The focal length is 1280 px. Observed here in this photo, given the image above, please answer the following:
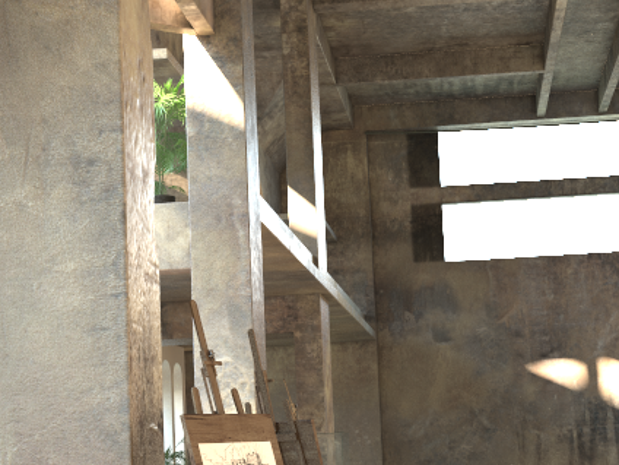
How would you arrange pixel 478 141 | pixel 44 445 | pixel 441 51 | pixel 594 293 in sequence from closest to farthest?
pixel 44 445 < pixel 441 51 < pixel 594 293 < pixel 478 141

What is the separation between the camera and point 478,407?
1143 inches

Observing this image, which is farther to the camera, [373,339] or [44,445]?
[373,339]

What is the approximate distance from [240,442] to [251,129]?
25.5 ft

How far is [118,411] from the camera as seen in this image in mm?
6030

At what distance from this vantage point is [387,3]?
71.8ft

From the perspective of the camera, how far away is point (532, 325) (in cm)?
2918

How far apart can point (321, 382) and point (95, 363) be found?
46.5ft

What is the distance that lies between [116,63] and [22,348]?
4.70 ft

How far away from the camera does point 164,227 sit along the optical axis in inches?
539

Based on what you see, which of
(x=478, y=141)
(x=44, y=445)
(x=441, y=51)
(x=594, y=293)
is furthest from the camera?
(x=478, y=141)

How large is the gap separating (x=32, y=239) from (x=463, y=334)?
78.0ft

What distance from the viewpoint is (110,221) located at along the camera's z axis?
619 centimetres

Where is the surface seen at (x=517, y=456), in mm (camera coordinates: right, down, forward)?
(4731, 5101, 28732)

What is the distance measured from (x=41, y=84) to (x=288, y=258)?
1038 cm

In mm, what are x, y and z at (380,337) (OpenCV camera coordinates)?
(1648, 2425, 29605)

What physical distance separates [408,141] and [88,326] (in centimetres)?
2454

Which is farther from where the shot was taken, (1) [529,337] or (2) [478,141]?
(2) [478,141]

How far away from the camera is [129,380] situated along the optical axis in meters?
6.05

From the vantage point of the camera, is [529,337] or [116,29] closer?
[116,29]

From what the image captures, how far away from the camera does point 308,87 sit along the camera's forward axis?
20917 mm

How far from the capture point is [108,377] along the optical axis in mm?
6063

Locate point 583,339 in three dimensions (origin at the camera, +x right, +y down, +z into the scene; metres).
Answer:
(6.28, 2.46, 28.98)
